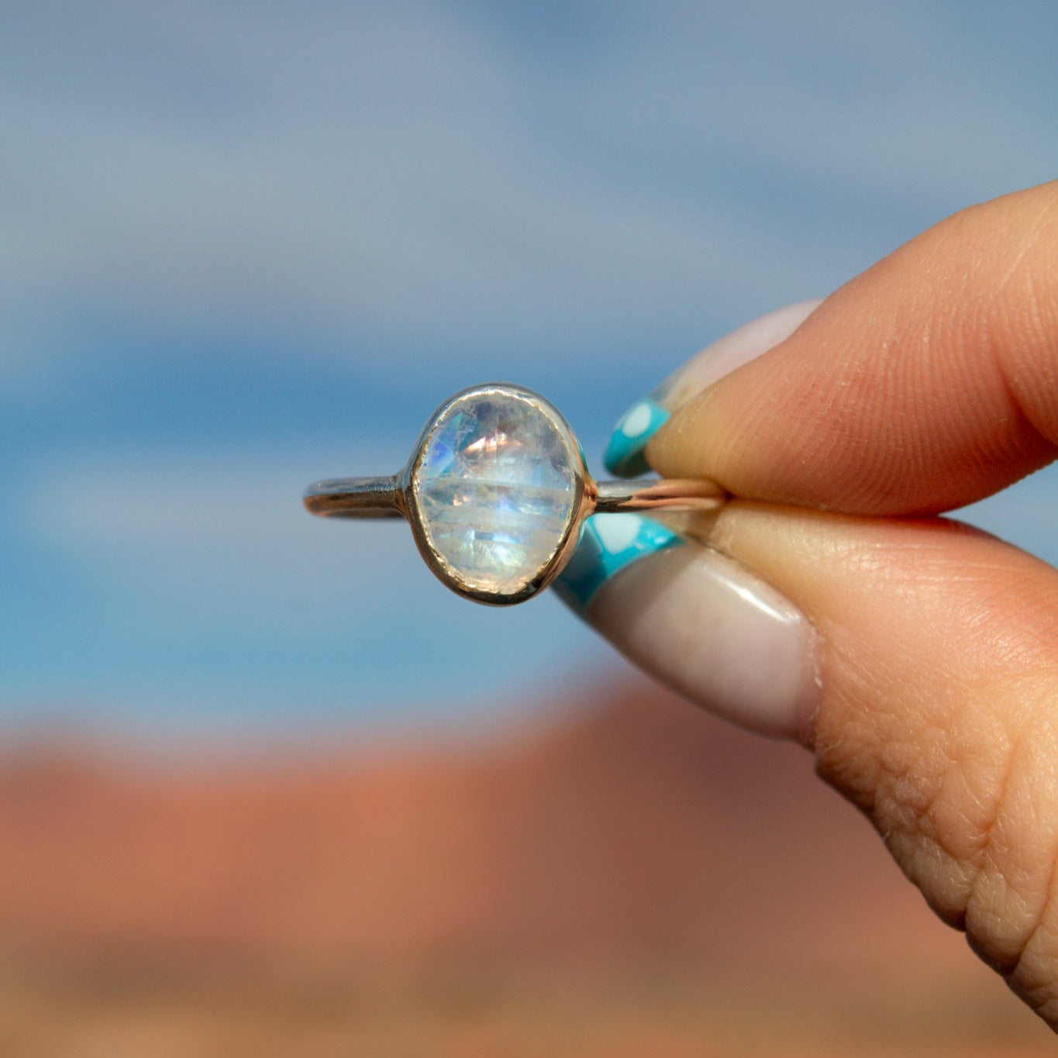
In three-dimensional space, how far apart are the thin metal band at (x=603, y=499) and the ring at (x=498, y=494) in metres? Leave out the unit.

0.005

